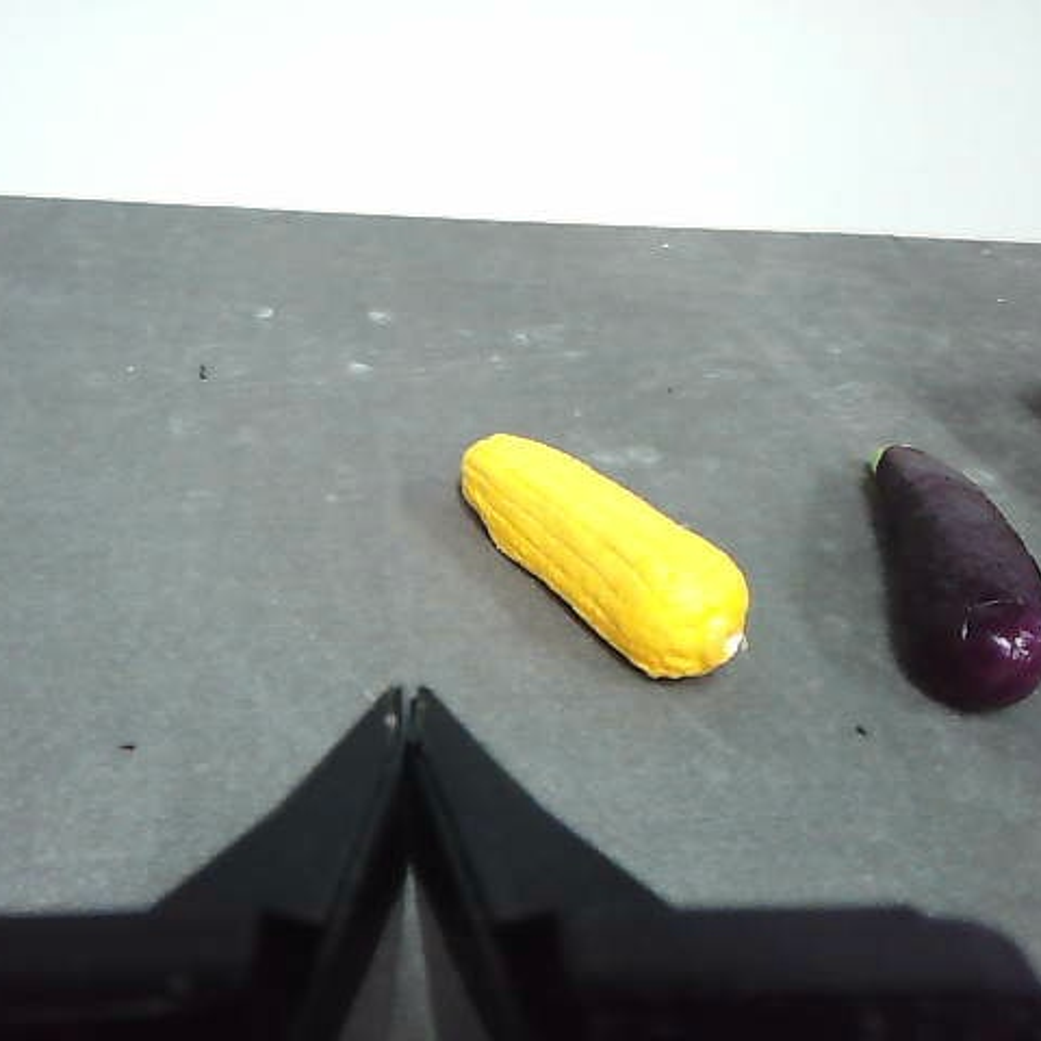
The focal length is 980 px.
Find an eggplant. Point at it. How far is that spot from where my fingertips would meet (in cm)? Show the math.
Where the fingertips would meet: pixel (406, 720), depth ≈ 13.3 cm
Eggplant: pixel (966, 575), depth ≈ 31.8 cm
Ahead = object depth − fingertip depth = 31.8 − 13.3 = 18.5 cm
Right of the fingertips ≈ 17.9 cm
Down from the fingertips ≈ -1.0 cm
Straight-line distance = √(ahead² + right² + down²) = √(18.5² + 17.9² + (-1.0)²) = 25.8 cm
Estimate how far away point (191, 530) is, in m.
0.36
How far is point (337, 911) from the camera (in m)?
0.08
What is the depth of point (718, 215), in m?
0.73
